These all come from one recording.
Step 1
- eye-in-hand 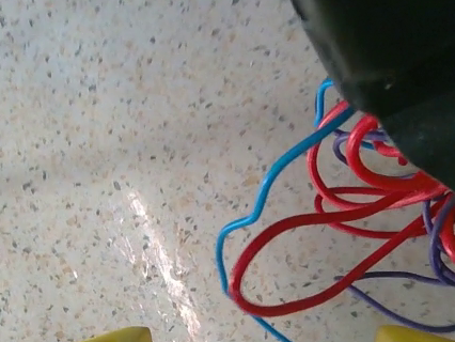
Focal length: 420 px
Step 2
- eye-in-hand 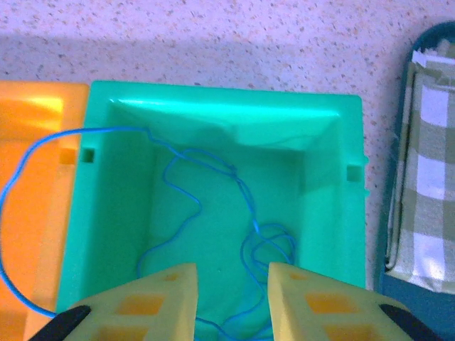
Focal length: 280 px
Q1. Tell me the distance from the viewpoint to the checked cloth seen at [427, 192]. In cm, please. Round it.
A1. About 18 cm

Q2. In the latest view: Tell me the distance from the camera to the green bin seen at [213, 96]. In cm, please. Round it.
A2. About 12 cm

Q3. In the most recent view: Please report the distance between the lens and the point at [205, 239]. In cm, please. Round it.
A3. About 18 cm

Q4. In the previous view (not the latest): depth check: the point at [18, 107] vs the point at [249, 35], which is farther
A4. The point at [18, 107]

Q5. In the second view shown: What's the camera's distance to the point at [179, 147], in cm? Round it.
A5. About 18 cm

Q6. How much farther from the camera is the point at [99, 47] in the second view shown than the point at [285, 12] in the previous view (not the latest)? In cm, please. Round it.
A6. 5 cm

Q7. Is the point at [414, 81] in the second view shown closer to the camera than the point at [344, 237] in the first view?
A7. No

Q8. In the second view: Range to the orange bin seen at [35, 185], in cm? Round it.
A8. About 19 cm

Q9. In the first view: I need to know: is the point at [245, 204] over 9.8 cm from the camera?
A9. Yes

